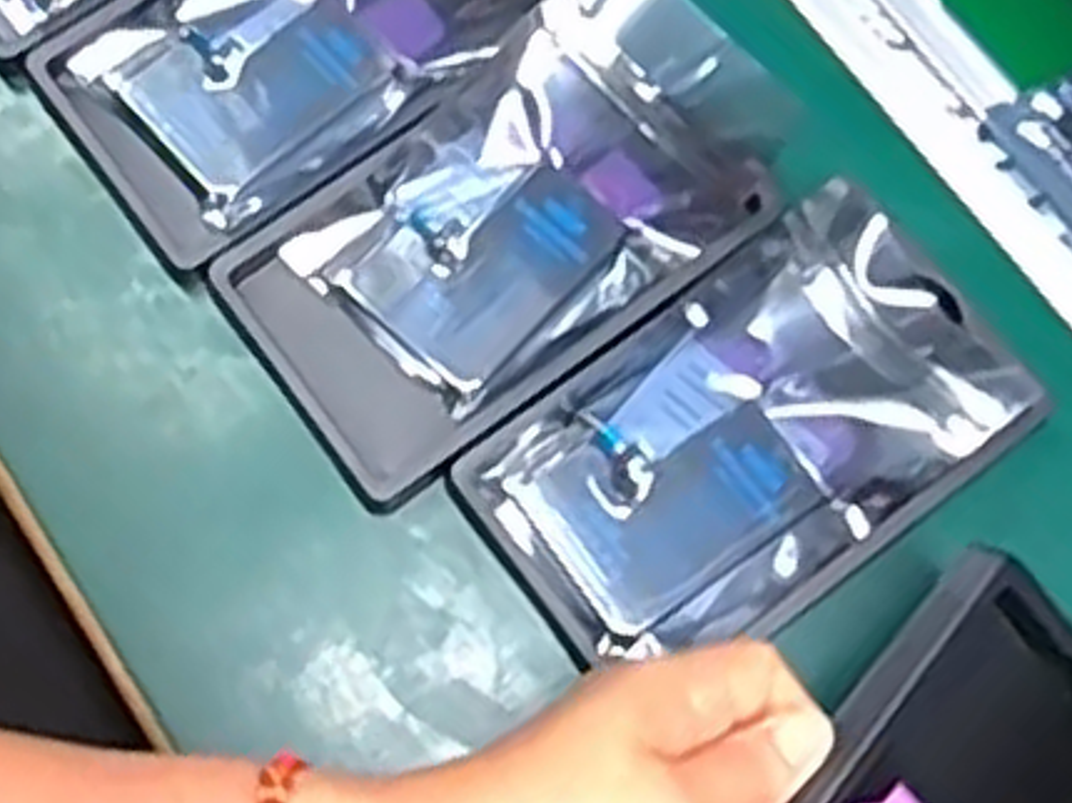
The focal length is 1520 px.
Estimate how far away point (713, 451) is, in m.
0.43
